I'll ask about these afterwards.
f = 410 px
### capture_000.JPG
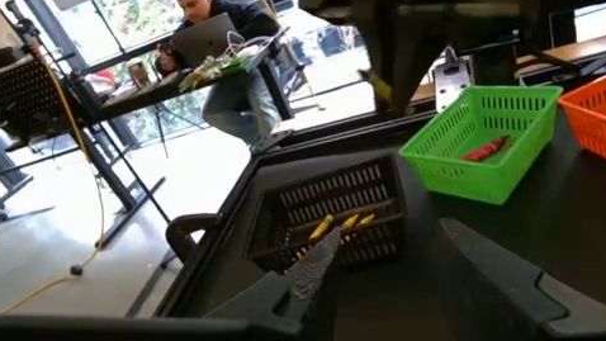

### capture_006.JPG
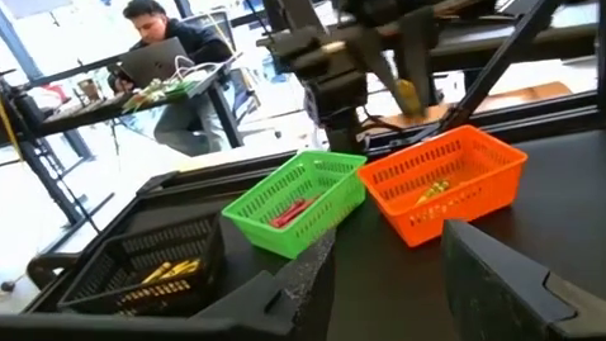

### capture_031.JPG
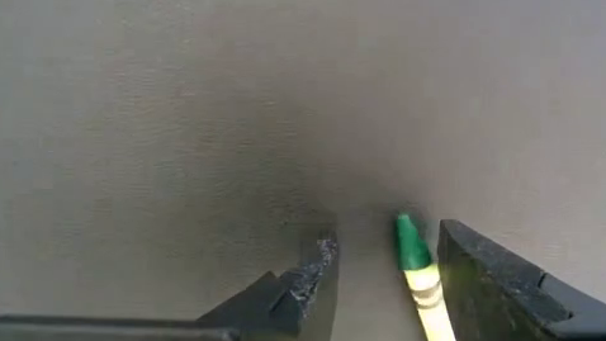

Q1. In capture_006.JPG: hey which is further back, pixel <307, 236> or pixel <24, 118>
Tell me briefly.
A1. It would be pixel <24, 118>.

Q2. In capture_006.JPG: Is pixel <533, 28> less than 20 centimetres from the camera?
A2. No

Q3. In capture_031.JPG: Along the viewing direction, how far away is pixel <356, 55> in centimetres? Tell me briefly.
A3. Approximately 10 centimetres.

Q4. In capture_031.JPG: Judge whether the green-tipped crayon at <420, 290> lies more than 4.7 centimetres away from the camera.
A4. Yes

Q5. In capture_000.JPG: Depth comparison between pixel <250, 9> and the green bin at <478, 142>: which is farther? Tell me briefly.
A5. That's pixel <250, 9>.

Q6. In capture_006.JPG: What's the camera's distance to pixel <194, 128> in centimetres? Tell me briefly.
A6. 275 centimetres from the camera.

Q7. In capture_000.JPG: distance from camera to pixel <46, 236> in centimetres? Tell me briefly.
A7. Roughly 300 centimetres.

